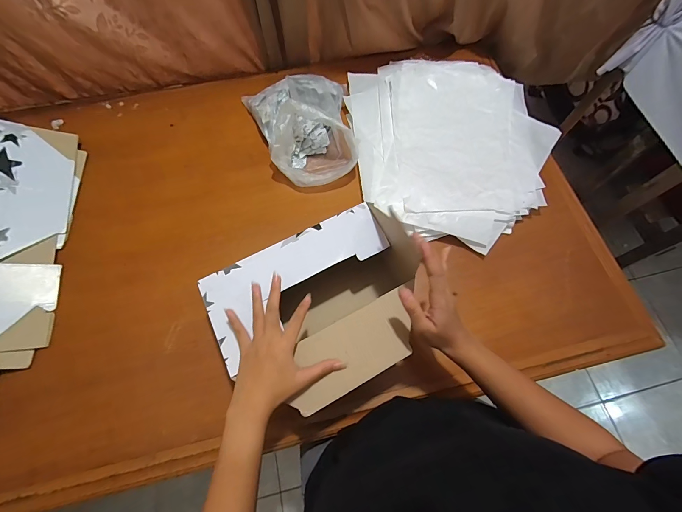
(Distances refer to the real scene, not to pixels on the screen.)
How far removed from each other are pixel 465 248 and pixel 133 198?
632mm

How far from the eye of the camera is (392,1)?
0.63m

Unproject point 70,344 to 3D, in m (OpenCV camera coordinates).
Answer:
(-0.437, 0.142, 0.514)

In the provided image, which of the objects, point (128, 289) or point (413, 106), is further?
point (413, 106)

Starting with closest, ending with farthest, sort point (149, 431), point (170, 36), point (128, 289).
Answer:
point (149, 431) → point (128, 289) → point (170, 36)

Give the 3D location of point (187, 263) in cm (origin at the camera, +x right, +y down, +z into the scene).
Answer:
(-27.6, 1.4, 57.3)

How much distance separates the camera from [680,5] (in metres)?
0.61

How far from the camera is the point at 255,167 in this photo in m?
0.66

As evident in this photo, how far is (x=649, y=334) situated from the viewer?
0.51 meters

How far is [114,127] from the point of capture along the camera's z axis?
2.210ft

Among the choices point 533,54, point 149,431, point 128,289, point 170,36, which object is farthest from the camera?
point 533,54

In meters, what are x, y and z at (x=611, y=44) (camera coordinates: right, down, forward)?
(0.618, -0.483, 0.727)

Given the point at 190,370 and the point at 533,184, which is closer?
the point at 190,370

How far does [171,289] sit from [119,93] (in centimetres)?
50.9

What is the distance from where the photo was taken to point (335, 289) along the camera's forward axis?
0.55m

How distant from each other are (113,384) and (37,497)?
0.507ft

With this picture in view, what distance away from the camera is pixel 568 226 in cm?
60.3

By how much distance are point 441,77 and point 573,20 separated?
32.0cm

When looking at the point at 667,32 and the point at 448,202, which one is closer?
the point at 448,202

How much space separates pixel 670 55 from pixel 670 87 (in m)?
0.06

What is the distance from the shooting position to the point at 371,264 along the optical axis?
53.2 cm

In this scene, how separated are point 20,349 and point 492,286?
77.6cm

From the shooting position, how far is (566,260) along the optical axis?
0.59 metres
